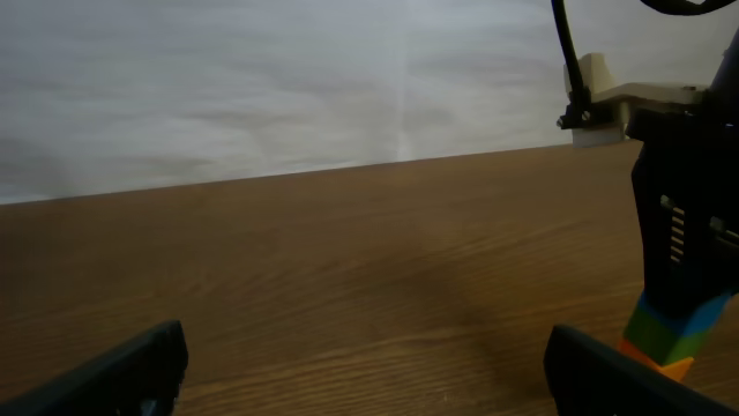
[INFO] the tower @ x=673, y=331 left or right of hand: Right
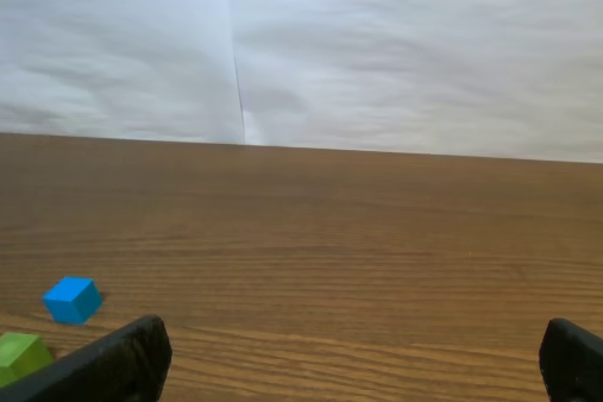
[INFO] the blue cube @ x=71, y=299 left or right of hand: Left
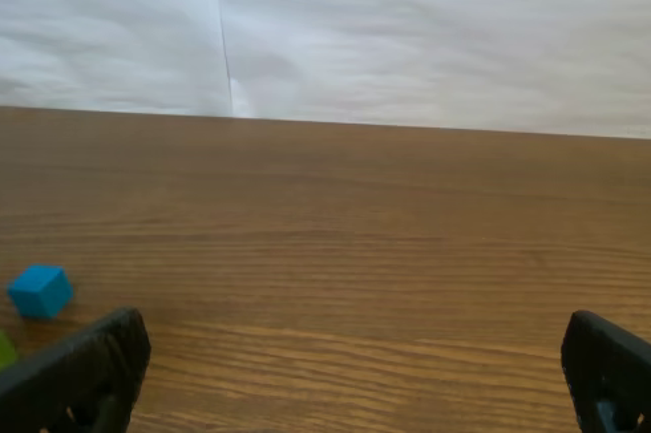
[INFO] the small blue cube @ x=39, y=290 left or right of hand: Left
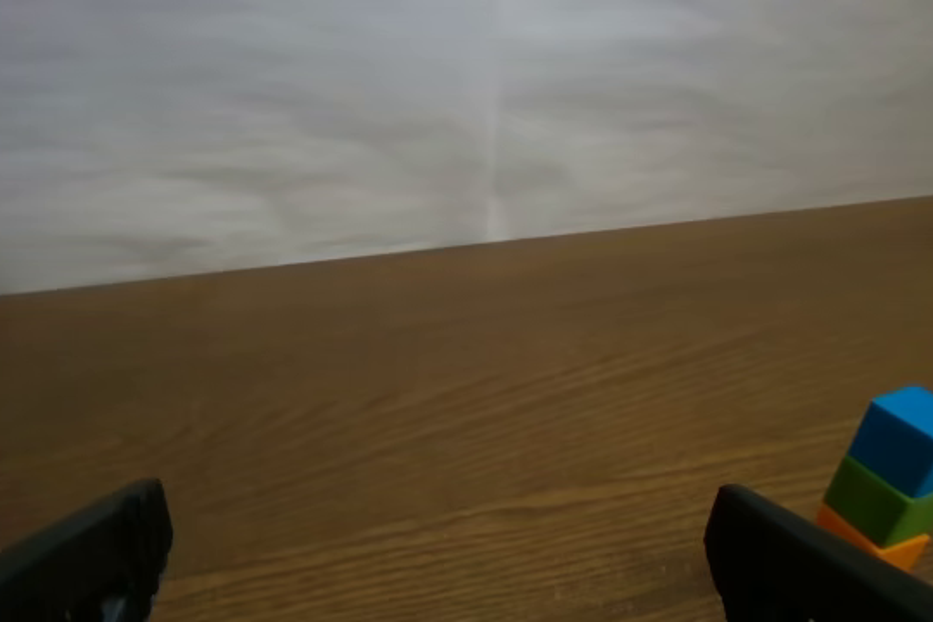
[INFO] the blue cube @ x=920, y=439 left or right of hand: Right
